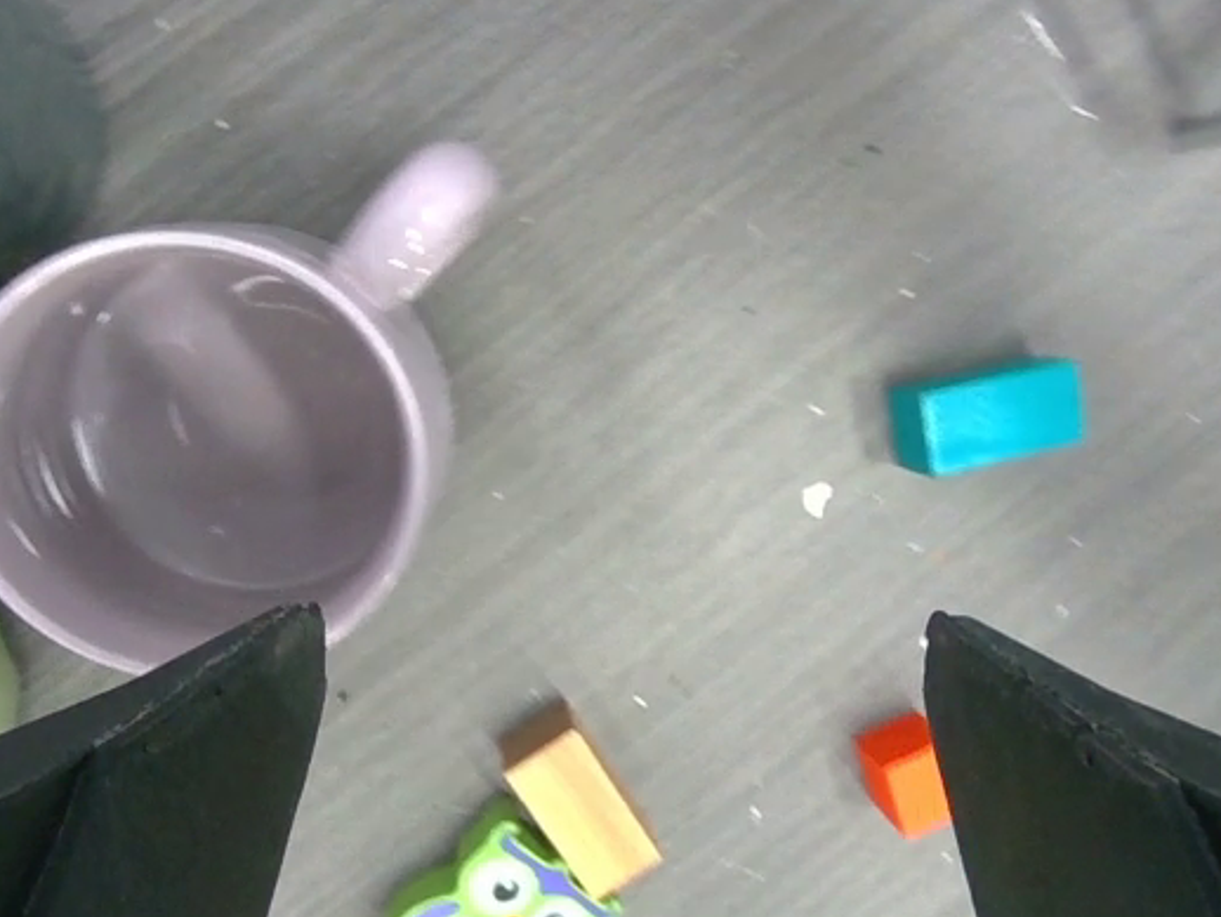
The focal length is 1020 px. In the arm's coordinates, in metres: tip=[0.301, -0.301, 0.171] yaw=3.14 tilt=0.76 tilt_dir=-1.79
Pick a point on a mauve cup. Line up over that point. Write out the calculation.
Mauve cup: at (194, 465)
Spot straight below the gripper: (524, 499)
Offset right in the picture ~ -0.090 m
Offset up in the picture ~ 0.012 m
Picture right, in the arm's axes = (cos(yaw), sin(yaw)) = (cos(3.14), sin(3.14)) = (-1.000, 0.002)
Picture up, in the arm's axes = (-sin(yaw), cos(yaw)) = (-0.002, -1.000)
Move = offset right * picture right + offset up * picture up = -0.090 * (-1.000, 0.002) + 0.012 * (-0.002, -1.000) = (0.090, -0.012) m
Goal = tip + move = (0.301, -0.301) + (0.090, -0.012) = (0.391, -0.313) m
Distance to move = sqrt(0.090**2 + (-0.012)**2) = 0.091 m
Already lined up (within 0.02 m)? 0.091 >= 0.02, so no
